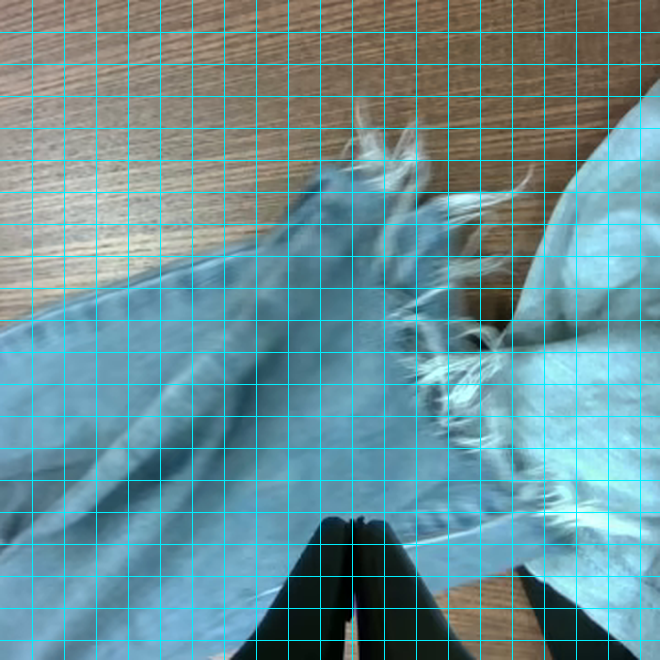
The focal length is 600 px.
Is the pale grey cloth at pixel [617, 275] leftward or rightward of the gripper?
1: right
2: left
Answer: 1
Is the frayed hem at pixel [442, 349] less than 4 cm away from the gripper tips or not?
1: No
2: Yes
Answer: 1
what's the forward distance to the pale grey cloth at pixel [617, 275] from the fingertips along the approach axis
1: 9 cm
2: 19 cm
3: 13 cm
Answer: 1
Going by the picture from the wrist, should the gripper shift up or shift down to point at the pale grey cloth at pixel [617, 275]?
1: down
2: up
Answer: 2
